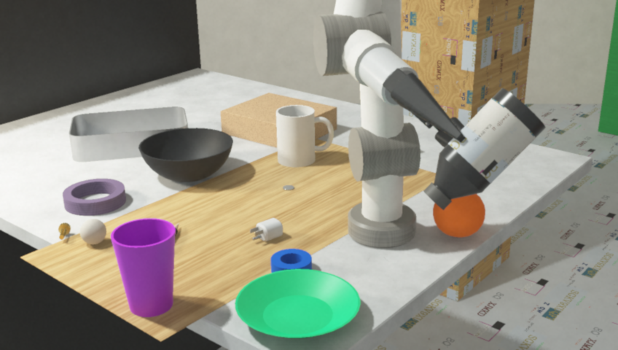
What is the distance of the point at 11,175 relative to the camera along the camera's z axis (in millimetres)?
1446

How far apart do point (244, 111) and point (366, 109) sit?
1.776ft

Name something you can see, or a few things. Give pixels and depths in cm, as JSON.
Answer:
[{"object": "bottle", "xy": [484, 149], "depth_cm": 78.6}, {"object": "bin", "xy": [119, 124], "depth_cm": 163.3}]

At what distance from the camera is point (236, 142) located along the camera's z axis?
5.216 feet

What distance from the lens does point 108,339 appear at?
6.965 feet

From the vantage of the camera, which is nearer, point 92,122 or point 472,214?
point 472,214

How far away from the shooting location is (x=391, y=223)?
115.7 cm

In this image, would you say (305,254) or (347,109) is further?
(347,109)

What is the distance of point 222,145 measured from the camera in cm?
146.2

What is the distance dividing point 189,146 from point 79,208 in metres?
0.284

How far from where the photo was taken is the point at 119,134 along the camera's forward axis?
149.5 centimetres

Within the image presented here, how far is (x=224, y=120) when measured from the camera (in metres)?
1.623

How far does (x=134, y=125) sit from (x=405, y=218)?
2.371 feet

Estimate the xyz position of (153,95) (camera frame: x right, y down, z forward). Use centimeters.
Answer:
(-38.9, -19.9, 190.9)

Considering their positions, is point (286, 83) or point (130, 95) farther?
point (286, 83)

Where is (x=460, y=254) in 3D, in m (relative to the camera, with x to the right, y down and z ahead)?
(0.226, 0.118, 1.139)

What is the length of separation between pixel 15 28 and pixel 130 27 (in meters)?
0.313

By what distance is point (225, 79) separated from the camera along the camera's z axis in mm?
2027
